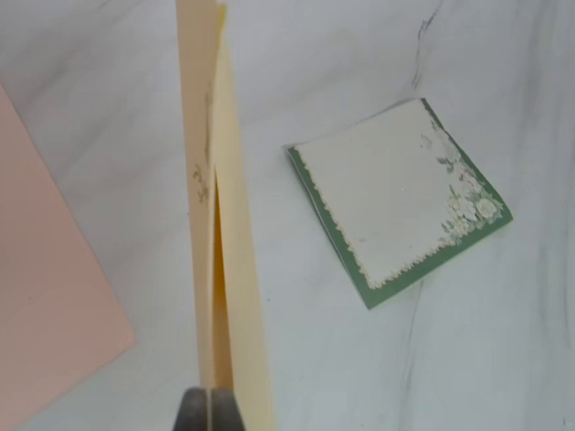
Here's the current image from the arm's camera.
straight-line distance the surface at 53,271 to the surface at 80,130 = 9 cm
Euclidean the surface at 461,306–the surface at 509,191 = 13 cm
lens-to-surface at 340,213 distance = 36 cm
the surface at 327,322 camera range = 32 cm
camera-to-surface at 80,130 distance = 29 cm
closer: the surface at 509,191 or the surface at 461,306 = the surface at 461,306
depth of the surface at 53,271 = 26 cm
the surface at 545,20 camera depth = 58 cm
